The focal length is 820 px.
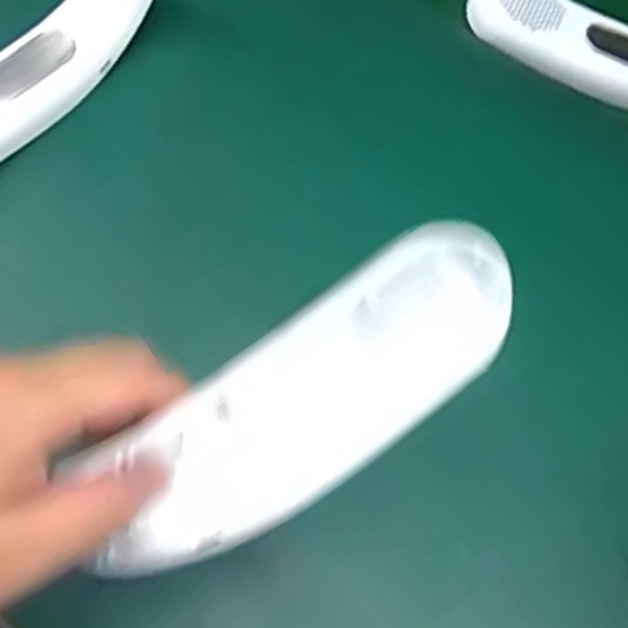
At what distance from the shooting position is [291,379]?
0.279 m

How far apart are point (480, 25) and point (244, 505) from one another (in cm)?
32.7

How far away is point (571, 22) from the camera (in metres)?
0.465

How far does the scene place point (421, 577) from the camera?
1.431 feet

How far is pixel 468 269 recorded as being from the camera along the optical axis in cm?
27.7

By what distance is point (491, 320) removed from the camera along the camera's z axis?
0.932 feet

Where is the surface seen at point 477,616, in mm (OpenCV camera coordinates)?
(78, 143, 421)

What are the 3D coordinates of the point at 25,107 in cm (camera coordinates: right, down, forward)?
(-15.2, -10.9, 41.1)

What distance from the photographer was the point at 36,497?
0.845ft

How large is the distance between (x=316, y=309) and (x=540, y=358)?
0.214 meters

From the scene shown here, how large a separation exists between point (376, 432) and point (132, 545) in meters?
0.093

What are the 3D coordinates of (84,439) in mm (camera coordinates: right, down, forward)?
(-75, 39, 270)

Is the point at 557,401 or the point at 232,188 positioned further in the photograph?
the point at 232,188

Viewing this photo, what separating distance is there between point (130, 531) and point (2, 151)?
223 mm

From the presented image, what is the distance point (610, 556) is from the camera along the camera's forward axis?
1.335 feet

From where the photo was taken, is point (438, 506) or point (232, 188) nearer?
point (438, 506)

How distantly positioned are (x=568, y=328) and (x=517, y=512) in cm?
9.9

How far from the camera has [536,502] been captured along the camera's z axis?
0.429m

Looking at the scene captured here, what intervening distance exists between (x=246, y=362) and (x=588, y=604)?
0.229 m

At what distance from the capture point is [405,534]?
445mm
